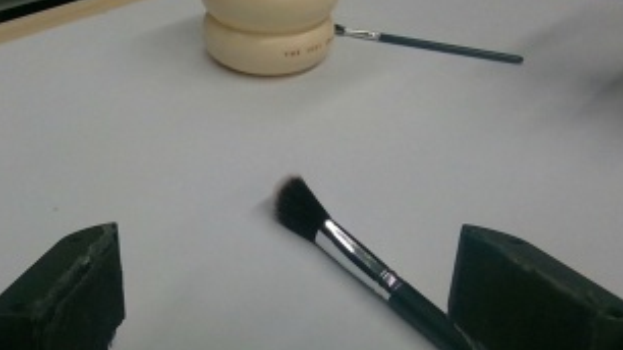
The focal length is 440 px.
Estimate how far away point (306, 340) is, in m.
0.186
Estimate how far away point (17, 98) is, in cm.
30.9
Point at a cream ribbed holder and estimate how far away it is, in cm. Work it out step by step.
Position in the image: (267, 23)
Endpoints: (204, 26), (332, 26)
Size in pixels = 332 − 204 = 128 px
True size ≈ 9.4 cm
Distance = focal length × true size / size in pixels = 440 × 9.4 / 128 = 32.3 cm
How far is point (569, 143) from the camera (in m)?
0.280
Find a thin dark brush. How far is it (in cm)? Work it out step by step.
Position in the image: (300, 212)
Endpoints: (285, 225), (315, 195)
Size in pixels = √((315 − 285)² + (225 − 195)²) = 42 px
True size ≈ 2.2 cm
Distance = focal length × true size / size in pixels = 440 × 2.2 / 42 = 23.0 cm
